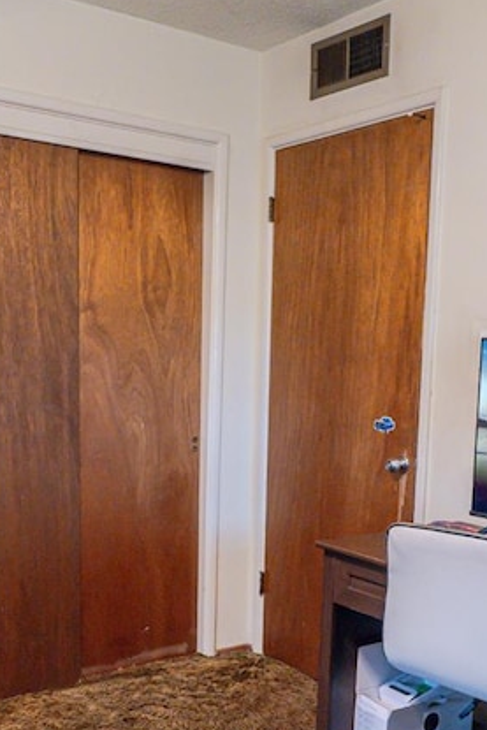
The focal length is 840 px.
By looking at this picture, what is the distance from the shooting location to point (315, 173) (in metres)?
3.35

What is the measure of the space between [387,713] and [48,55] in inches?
97.6

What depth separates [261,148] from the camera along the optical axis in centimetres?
365

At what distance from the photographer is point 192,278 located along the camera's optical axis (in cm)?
353

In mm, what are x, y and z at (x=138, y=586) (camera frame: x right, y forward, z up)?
(-434, 3382, -917)

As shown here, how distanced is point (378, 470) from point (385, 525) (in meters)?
0.20

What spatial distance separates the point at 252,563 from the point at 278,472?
460mm

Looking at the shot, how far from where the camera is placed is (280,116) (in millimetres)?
3543

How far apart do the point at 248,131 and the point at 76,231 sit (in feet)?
2.93

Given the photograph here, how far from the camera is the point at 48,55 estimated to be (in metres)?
3.12

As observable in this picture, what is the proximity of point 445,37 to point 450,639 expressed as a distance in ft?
6.40

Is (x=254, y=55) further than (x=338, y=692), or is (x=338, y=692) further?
(x=254, y=55)

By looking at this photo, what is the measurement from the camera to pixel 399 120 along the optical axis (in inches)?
119

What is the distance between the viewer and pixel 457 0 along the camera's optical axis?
283 cm

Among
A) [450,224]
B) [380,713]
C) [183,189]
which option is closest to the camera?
[380,713]

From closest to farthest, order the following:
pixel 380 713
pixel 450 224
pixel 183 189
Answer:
pixel 380 713, pixel 450 224, pixel 183 189

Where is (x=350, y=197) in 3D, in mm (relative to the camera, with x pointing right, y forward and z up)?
(395, 3179, 597)

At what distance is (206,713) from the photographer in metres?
2.95

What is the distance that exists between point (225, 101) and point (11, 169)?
97 cm

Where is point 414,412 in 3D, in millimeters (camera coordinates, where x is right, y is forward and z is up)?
(587, 2885, -171)

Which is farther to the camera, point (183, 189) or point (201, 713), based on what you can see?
point (183, 189)

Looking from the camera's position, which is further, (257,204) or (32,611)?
(257,204)

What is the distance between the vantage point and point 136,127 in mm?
3329
